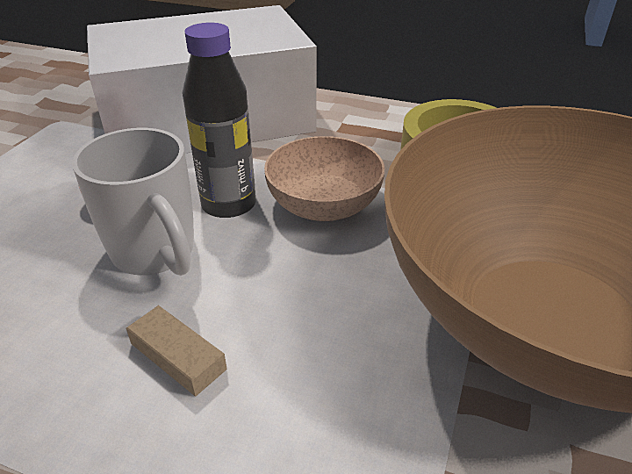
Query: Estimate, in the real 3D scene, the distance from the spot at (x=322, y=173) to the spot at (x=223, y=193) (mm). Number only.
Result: 97
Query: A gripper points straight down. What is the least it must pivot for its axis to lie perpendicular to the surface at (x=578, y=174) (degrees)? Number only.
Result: 54
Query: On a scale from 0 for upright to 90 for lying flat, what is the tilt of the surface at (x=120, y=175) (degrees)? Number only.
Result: 2
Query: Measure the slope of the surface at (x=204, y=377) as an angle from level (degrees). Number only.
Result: 89
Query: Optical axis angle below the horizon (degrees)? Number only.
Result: 40
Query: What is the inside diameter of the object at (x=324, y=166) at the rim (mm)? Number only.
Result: 93
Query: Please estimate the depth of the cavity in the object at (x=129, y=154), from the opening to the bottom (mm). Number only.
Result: 74
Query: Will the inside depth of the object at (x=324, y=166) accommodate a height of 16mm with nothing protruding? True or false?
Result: true
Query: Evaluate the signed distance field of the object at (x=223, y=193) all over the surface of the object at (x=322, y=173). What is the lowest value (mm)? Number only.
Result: 10
